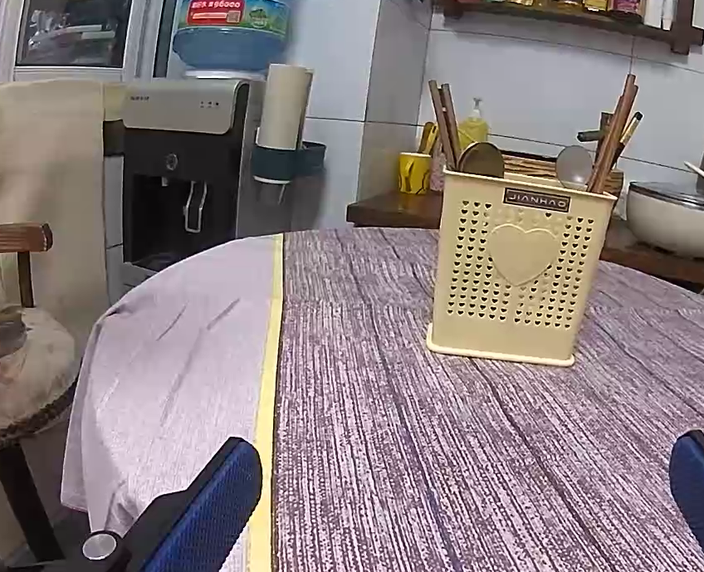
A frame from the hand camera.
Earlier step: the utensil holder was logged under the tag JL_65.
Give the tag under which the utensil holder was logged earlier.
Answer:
The tag was JL_65.
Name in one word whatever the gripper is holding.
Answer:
Nothing
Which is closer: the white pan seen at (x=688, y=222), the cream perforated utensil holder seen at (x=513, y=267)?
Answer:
The cream perforated utensil holder
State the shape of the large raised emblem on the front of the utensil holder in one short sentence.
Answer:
The raised emblem is heart-shaped.
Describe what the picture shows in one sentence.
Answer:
A cream perforated holder with chopsticks and other utensils stands on a cloth-covered round table, with a water dispenser, a chair and a kitchen counter behind it and two blue gripper fingers at the bottom.
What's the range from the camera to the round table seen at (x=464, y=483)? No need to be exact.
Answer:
Approx. 26 centimeters
